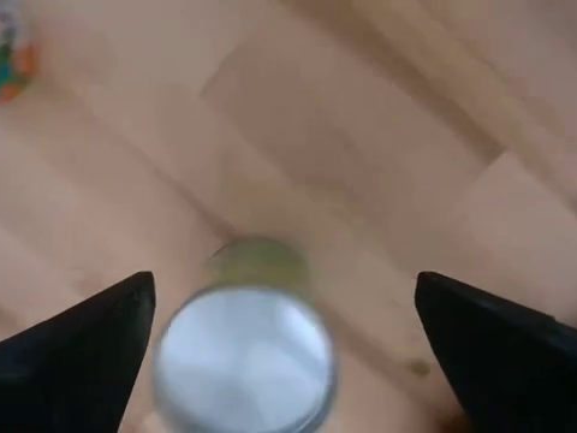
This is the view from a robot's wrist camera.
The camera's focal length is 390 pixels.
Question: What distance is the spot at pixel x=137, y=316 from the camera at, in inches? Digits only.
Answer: 3.5

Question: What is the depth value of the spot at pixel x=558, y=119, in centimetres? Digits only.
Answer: 23.4

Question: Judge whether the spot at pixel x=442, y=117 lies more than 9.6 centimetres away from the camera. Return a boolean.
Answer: True

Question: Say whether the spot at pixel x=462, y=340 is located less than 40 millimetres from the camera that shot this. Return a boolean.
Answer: False

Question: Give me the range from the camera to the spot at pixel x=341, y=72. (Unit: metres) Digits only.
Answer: 0.224

